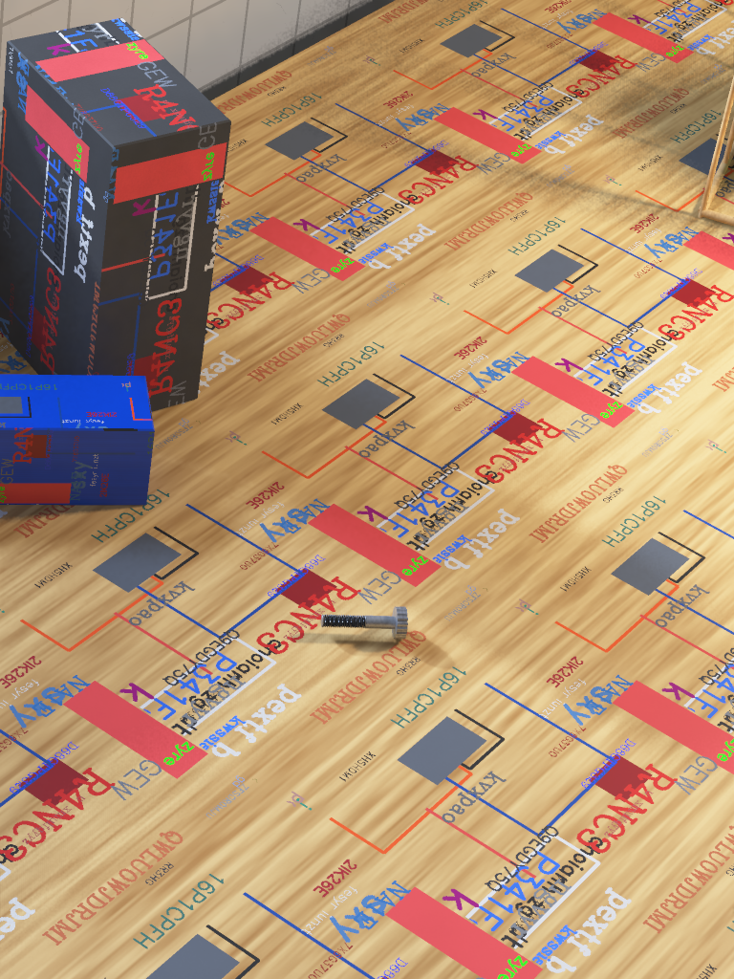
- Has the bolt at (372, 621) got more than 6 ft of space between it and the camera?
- No.
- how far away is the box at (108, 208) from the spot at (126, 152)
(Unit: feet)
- ~0.1 ft.
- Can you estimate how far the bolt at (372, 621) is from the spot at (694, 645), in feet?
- ~0.5 ft.
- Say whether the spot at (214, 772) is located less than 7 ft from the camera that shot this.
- Yes.
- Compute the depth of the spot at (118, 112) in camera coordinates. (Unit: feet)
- ~4.0 ft.
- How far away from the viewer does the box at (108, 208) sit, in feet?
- ~4.0 ft.
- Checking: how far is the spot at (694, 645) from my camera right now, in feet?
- ~4.0 ft.
